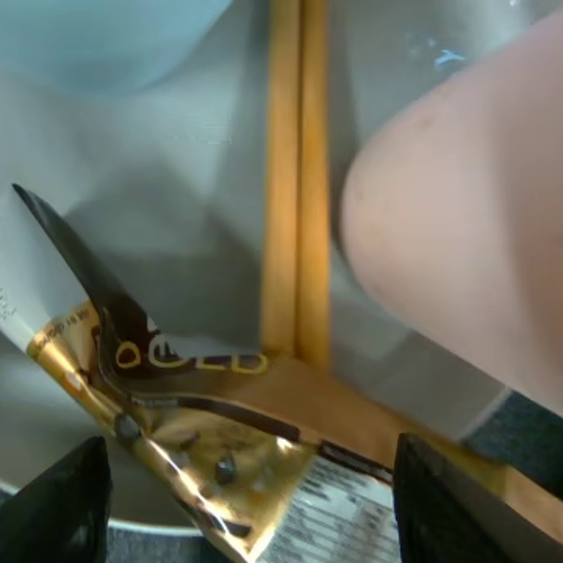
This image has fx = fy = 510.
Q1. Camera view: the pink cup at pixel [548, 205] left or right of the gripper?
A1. right

